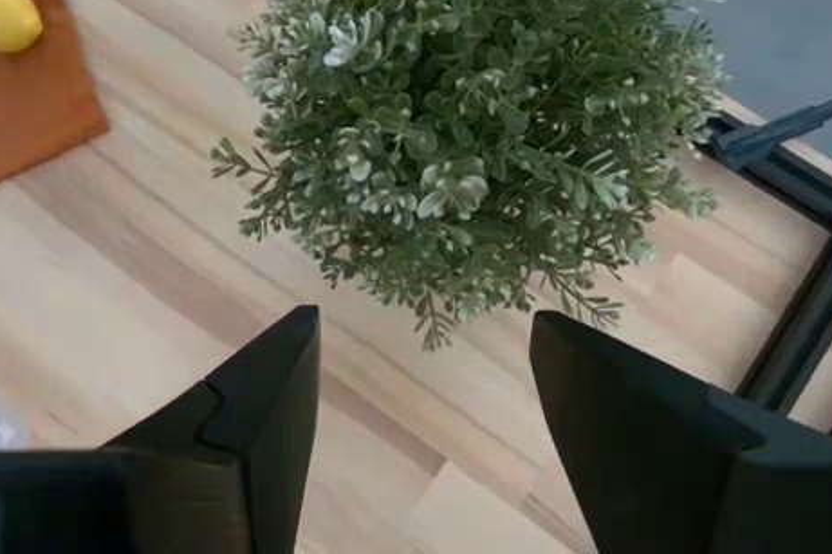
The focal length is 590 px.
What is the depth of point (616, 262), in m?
0.25
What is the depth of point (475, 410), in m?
0.35
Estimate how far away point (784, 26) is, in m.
1.26
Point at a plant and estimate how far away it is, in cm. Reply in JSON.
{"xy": [484, 83], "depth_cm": 17.0}
